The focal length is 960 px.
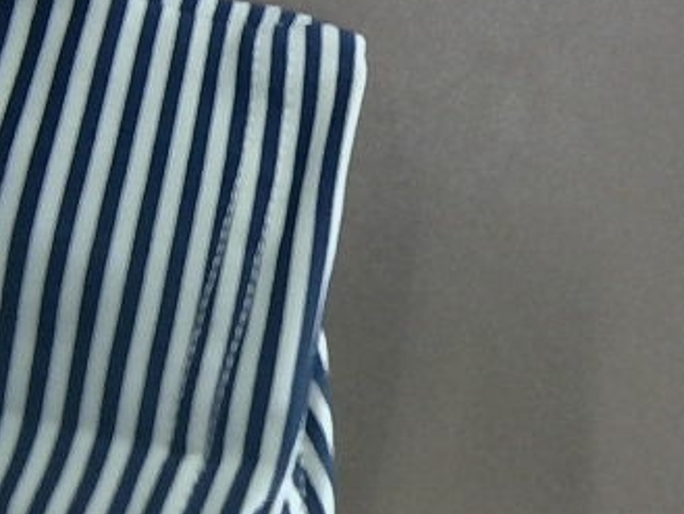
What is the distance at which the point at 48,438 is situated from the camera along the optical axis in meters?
0.162

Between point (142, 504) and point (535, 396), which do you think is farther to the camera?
point (535, 396)

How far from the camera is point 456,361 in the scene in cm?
18.9

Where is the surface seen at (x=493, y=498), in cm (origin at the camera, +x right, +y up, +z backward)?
(3.0, -4.7, -18.8)

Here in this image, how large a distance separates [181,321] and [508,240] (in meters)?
0.068

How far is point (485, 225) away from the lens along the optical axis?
19.4cm

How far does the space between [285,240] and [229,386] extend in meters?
0.027

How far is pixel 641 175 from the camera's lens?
205 millimetres

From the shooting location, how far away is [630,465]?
19.6 centimetres

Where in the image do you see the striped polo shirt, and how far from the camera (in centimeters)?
(7, 348), 16.2 centimeters

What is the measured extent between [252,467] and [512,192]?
77mm

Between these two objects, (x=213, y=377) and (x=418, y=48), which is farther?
(x=418, y=48)

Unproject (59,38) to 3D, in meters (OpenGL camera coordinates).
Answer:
(-0.049, 0.038, -0.170)

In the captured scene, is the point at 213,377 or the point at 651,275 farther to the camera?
the point at 651,275

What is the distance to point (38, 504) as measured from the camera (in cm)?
15.9

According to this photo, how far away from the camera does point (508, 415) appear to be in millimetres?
191

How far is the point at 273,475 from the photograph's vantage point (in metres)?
0.164
